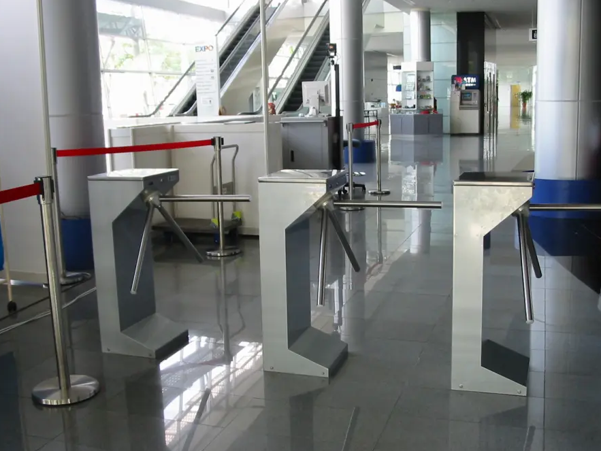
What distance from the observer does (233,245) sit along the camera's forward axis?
244 inches

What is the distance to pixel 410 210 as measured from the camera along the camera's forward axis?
301 inches

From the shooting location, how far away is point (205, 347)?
365 centimetres

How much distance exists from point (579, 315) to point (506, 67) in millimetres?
41931

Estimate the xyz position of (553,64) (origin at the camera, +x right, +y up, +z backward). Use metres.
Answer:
(2.50, 1.58, -6.94)

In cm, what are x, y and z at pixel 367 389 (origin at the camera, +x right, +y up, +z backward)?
(30, -72, -307)

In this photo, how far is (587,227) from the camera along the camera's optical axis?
6.45 m

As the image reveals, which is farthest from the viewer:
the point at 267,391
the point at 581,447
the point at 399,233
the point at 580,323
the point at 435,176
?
the point at 435,176

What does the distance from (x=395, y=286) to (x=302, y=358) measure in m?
1.59

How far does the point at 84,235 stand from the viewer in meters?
5.47

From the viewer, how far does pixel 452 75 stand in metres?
21.5

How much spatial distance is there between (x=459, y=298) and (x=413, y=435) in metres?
0.63

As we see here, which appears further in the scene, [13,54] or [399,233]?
[399,233]

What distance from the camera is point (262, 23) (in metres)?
3.91

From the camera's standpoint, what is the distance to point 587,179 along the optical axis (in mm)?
7019

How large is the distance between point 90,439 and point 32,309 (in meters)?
2.00

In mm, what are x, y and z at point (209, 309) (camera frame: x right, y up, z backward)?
(-562, -516, -4327)

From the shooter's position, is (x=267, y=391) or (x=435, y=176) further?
(x=435, y=176)

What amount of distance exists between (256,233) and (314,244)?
2.21ft

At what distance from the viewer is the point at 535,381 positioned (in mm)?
3084

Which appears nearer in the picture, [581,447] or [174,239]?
[581,447]

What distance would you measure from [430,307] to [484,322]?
0.40 metres

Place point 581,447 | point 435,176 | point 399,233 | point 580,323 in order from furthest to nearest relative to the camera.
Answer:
1. point 435,176
2. point 399,233
3. point 580,323
4. point 581,447
